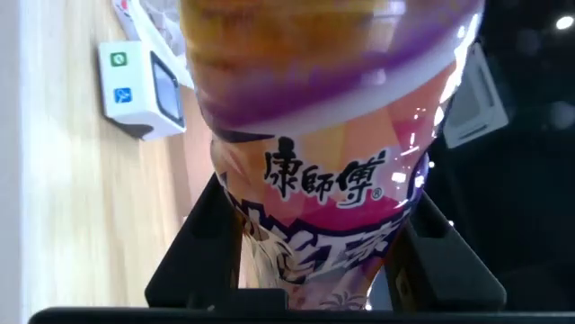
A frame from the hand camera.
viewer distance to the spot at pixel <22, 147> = 18.9 centimetres
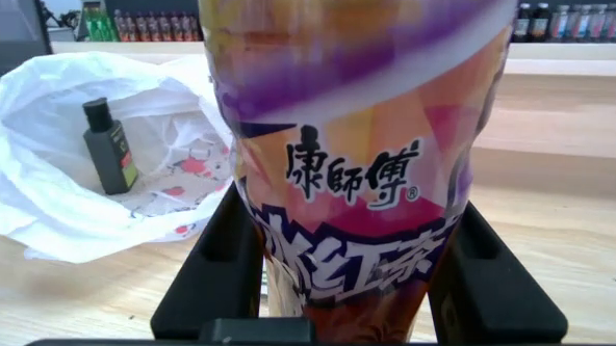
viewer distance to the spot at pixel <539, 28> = 157.0 centimetres
